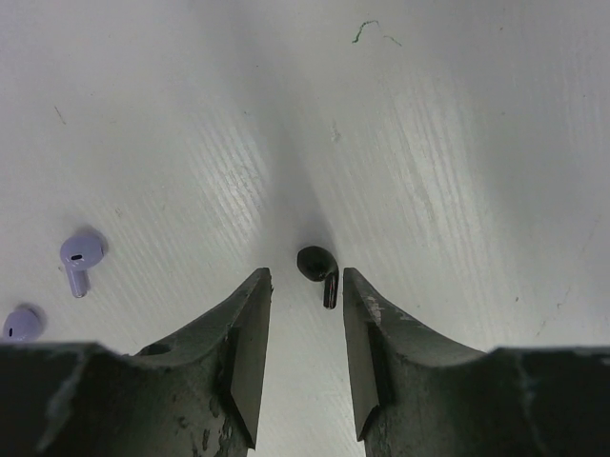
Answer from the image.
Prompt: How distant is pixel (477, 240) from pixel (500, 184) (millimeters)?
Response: 26 mm.

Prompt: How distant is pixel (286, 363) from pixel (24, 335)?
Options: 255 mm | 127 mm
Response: 127 mm

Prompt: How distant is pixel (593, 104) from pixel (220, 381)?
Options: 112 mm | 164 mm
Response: 164 mm

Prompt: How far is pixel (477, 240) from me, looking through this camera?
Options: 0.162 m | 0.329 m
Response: 0.162 m

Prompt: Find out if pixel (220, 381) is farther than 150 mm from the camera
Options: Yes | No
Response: No

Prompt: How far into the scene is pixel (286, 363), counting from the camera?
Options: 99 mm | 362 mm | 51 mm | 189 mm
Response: 189 mm

